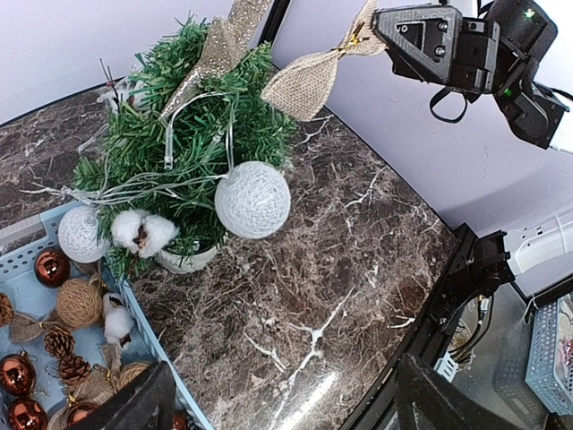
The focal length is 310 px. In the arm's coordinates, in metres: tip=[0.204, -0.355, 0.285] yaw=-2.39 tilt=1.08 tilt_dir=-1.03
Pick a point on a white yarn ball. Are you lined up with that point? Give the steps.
White yarn ball: pixel (252, 199)
Going straight down, the gripper lands at: (200, 395)
Error right in the image ≈ -0.003 m
Error up in the image ≈ 0.107 m
Image right, in the arm's axes = (cos(yaw), sin(yaw)) = (cos(-2.39), sin(-2.39)) = (-0.731, -0.683)
Image up, in the arm's axes = (-sin(yaw), cos(yaw)) = (0.683, -0.731)
Move = error right · image right + error up · image up = -0.003 · (-0.731, -0.683) + 0.107 · (0.683, -0.731) = (0.075, -0.076) m
Target = tip + move = (0.204, -0.355) + (0.075, -0.076) = (0.279, -0.431) m
Distance to move = √(0.075² + (-0.076)²) = 0.107 m
Lined up (within 0.02 m)? 0.107 ≥ 0.02, so no
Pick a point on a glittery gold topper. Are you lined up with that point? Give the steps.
Glittery gold topper: pixel (223, 39)
Going straight down, the gripper lands at: (200, 395)
Error right in the image ≈ -0.043 m (as if seen from straight overhead; perspective puts the point's pixel right of the landing spot)
Error up in the image ≈ 0.144 m
Image right, in the arm's axes = (cos(yaw), sin(yaw)) = (cos(-2.39), sin(-2.39)) = (-0.731, -0.683)
Image up, in the arm's axes = (-sin(yaw), cos(yaw)) = (0.683, -0.731)
Move = error right · image right + error up · image up = -0.043 · (-0.731, -0.683) + 0.144 · (0.683, -0.731) = (0.130, -0.076) m
Target = tip + move = (0.204, -0.355) + (0.130, -0.076) = (0.334, -0.431) m
Distance to move = √(0.130² + (-0.076)²) = 0.151 m
Lined up (within 0.02 m)? 0.151 ≥ 0.02, so no
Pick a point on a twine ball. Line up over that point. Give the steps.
Twine ball: pixel (79, 303)
Going straight down, the gripper lands at: (200, 395)
Error right in the image ≈ -0.142 m
Error up in the image ≈ 0.071 m
Image right, in the arm's axes = (cos(yaw), sin(yaw)) = (cos(-2.39), sin(-2.39)) = (-0.731, -0.683)
Image up, in the arm's axes = (-sin(yaw), cos(yaw)) = (0.683, -0.731)
Move = error right · image right + error up · image up = -0.142 · (-0.731, -0.683) + 0.071 · (0.683, -0.731) = (0.152, 0.045) m
Target = tip + move = (0.204, -0.355) + (0.152, 0.045) = (0.356, -0.310) m
Distance to move = √(0.152² + 0.045²) = 0.159 m
Lined up to begin with (within 0.02 m)? 0.159 ≥ 0.02, so no
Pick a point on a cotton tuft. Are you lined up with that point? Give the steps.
Cotton tuft: pixel (143, 230)
Going straight down, the gripper lands at: (200, 395)
Error right in the image ≈ -0.070 m
Error up in the image ≈ 0.104 m
Image right, in the arm's axes = (cos(yaw), sin(yaw)) = (cos(-2.39), sin(-2.39)) = (-0.731, -0.683)
Image up, in the arm's axes = (-sin(yaw), cos(yaw)) = (0.683, -0.731)
Move = error right · image right + error up · image up = -0.070 · (-0.731, -0.683) + 0.104 · (0.683, -0.731) = (0.122, -0.028) m
Target = tip + move = (0.204, -0.355) + (0.122, -0.028) = (0.326, -0.383) m
Distance to move = √(0.122² + (-0.028)²) = 0.125 m
Lined up (within 0.02 m)? 0.125 ≥ 0.02, so no
